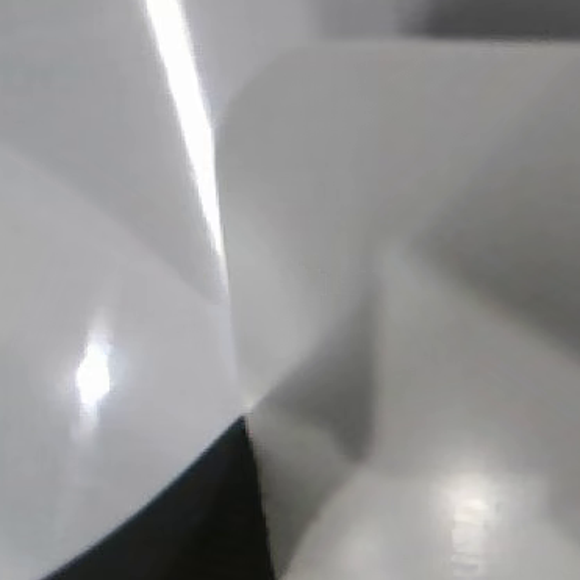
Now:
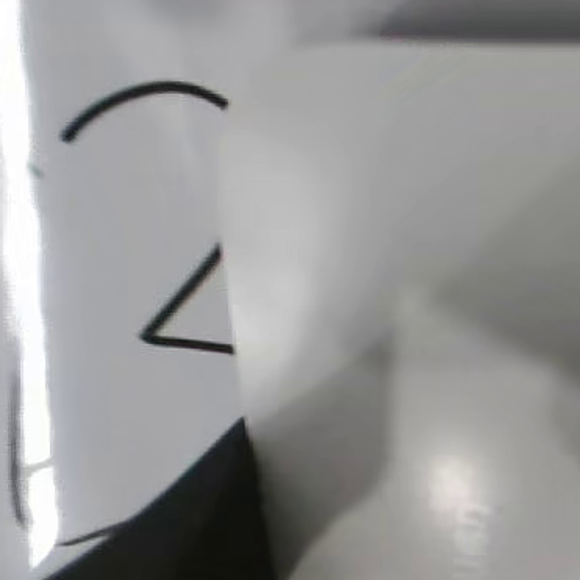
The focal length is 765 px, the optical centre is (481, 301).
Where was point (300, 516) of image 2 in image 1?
moved
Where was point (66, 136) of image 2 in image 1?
out of view
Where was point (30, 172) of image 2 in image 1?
out of view
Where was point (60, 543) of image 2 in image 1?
out of view
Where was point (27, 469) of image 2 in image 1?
out of view
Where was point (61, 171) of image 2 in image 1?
out of view
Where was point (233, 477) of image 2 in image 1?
on the gripper
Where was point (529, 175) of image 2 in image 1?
out of view
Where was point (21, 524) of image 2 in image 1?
out of view
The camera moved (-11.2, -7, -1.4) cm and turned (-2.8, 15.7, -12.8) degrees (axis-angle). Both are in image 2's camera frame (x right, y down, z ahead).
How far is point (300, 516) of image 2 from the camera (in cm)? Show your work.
Match in image 1: it moved, so can't triangulate
Depth ≈ 10.8 cm
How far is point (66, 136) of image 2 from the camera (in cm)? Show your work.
Match in image 1: out of view, so can't triangulate
Depth ≈ 11.2 cm
